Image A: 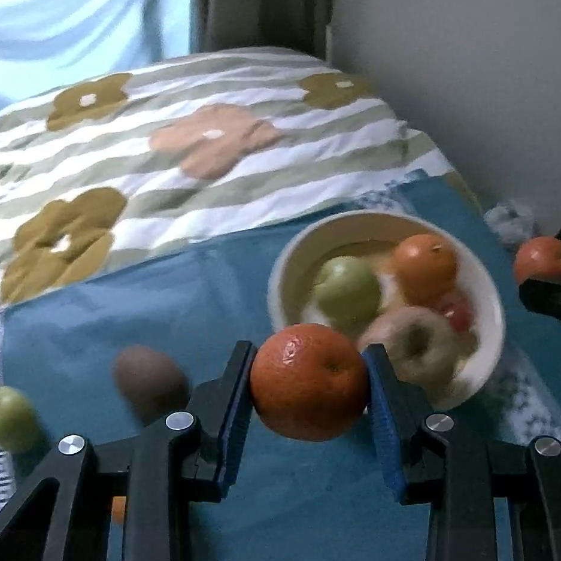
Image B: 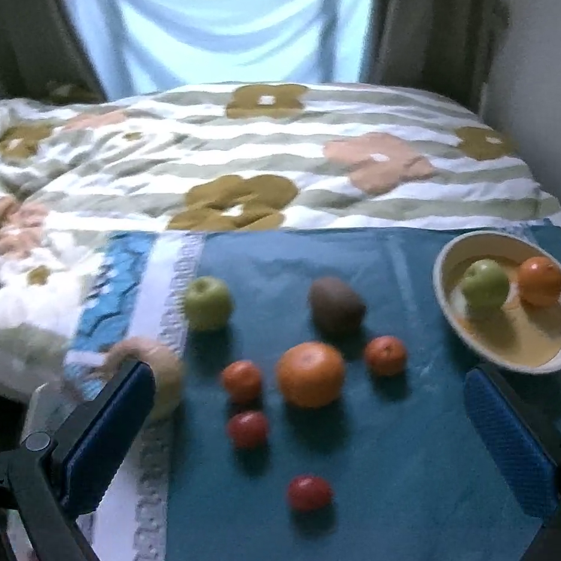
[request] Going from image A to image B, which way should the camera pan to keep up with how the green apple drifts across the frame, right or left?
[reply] left
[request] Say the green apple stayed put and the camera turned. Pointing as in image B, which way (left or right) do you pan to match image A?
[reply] left
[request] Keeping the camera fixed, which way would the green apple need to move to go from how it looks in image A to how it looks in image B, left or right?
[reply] left
